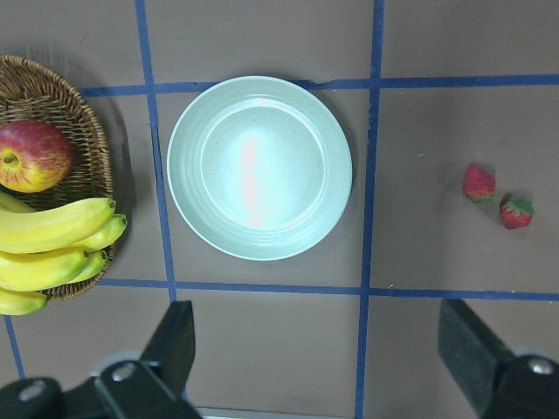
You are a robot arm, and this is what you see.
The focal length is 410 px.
The difference in camera distance, the spot at (212, 374) minus the spot at (527, 207), is 13.5 centimetres.
The vector from the spot at (58, 321) to the spot at (212, 374) has a length of 21.9 centimetres.
The spot at (397, 205) lies at roughly 44.9 centimetres from the camera.
Between the spot at (58, 321) and the spot at (292, 235), the more distant from the lens is the spot at (58, 321).
From the viewpoint of this photo, the spot at (249, 307) is 50.8 centimetres away.
Measured in 3D, the distance from the spot at (249, 307) to the spot at (292, 235) is 11.6 centimetres.
